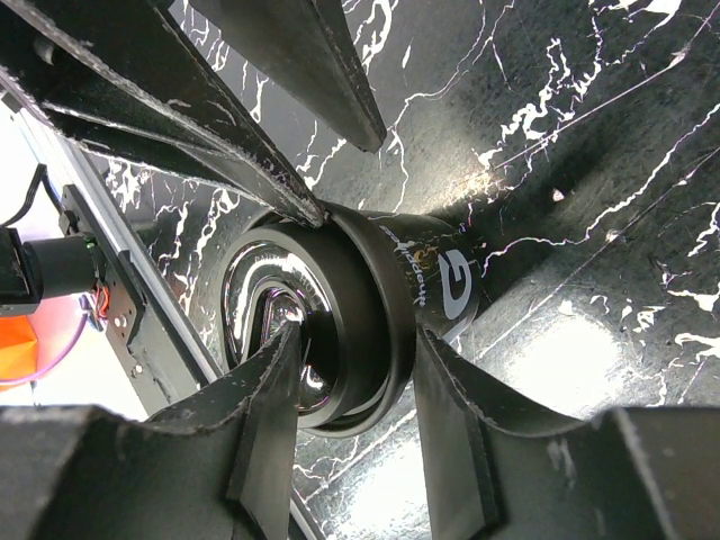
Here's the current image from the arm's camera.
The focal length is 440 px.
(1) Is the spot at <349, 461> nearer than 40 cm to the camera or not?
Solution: yes
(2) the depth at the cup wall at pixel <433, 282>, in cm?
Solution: The camera is 15.7 cm from the cup wall at pixel <433, 282>.
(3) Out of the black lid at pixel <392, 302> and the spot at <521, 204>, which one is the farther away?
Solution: The spot at <521, 204> sits farther back.
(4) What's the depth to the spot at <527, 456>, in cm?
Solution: Maybe 4.6 cm.
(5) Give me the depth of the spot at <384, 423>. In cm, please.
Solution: The depth is 27.2 cm.
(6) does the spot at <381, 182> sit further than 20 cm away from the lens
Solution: yes
